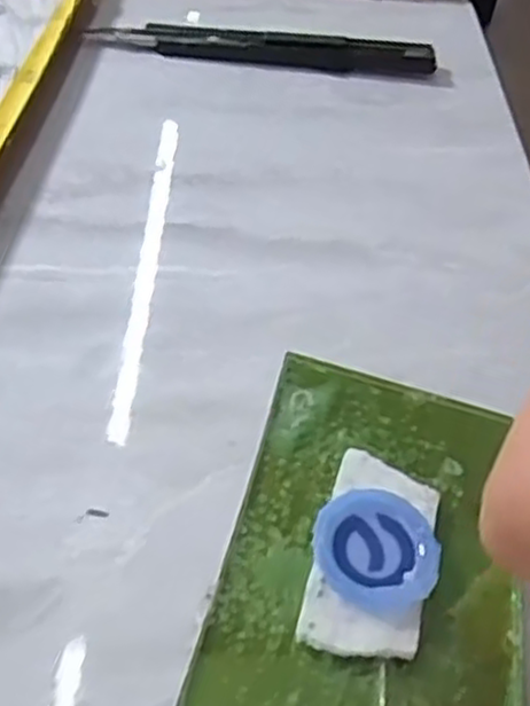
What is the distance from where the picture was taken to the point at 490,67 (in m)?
0.341

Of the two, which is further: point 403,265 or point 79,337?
point 403,265

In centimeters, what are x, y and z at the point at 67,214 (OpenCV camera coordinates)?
(-6.5, -4.5, 25.9)

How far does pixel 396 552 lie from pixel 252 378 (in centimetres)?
6.3

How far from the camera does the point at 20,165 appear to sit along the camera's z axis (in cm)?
27.2

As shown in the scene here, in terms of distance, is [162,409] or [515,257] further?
[515,257]

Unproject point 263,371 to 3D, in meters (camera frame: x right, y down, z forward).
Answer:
(0.000, 0.005, 0.226)

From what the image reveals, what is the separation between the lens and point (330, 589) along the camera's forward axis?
182mm

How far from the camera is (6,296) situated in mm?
235

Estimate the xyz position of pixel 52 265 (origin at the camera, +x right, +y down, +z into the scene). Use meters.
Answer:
(-0.065, -0.027, 0.245)

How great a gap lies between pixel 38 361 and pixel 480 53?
0.796 feet

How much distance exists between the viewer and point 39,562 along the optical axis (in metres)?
0.188

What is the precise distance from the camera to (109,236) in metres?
0.255

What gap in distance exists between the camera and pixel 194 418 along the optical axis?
0.216m

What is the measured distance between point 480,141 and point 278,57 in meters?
0.090

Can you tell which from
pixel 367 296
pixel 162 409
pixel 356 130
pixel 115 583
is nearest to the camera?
pixel 115 583

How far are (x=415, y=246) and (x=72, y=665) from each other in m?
0.163

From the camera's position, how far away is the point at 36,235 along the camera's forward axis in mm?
252

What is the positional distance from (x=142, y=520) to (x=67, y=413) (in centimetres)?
3.7

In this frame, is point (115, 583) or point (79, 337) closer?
point (115, 583)

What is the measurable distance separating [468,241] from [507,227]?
1.7 centimetres

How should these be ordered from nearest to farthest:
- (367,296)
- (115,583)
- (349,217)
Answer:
(115,583) → (367,296) → (349,217)

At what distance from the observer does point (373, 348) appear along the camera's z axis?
0.771 feet
